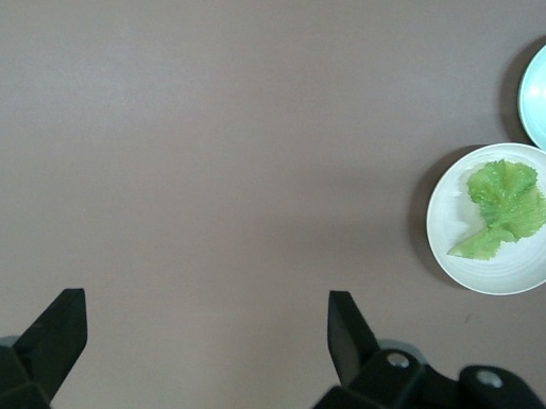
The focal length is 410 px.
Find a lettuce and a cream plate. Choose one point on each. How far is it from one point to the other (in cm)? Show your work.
Lettuce: pixel (502, 205), depth: about 60.0 cm
Cream plate: pixel (515, 274), depth: about 61.3 cm
Offset across the image: about 10.9 cm
Depth offset = 61.3 - 60.0 = 1.3 cm
Total distance = sqrt(offset across the image^2 + depth offset^2) = sqrt(10.9^2 + 1.3^2) = 11.0 cm
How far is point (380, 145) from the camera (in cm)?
61.5
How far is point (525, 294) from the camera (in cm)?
63.0
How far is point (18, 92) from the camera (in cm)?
61.8
